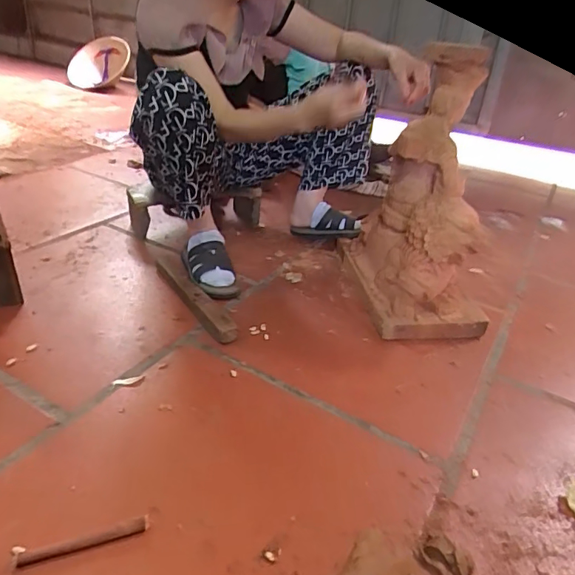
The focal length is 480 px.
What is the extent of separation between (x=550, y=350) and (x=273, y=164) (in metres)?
0.772

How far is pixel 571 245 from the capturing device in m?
1.369

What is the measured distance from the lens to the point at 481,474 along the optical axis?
0.689m

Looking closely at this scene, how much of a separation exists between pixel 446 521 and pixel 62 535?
474 mm

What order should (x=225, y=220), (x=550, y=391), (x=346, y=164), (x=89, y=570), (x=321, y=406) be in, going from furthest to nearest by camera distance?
(x=225, y=220) → (x=346, y=164) → (x=550, y=391) → (x=321, y=406) → (x=89, y=570)

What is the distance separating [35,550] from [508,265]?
1192mm

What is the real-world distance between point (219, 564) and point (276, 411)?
0.243 meters

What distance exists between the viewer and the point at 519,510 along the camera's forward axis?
64.3 cm

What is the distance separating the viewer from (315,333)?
3.090 feet

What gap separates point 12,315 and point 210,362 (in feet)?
1.292

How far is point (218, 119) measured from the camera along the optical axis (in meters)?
0.995

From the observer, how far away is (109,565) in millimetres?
547

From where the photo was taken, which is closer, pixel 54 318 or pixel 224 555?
pixel 224 555

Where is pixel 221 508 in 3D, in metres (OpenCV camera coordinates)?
(-0.085, 0.284, 0.616)

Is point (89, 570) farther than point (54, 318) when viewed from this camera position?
No

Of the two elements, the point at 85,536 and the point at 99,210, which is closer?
the point at 85,536

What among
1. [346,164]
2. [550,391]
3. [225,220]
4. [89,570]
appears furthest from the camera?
[225,220]

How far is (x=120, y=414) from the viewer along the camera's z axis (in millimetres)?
736

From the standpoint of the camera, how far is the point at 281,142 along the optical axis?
1.168m

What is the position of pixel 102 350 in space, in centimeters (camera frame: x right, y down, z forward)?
(-33.4, 11.4, 86.4)

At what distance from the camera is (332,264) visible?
1182mm

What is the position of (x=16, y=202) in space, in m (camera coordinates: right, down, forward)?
(-0.795, -0.250, 1.404)

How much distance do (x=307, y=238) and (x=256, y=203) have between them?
167mm
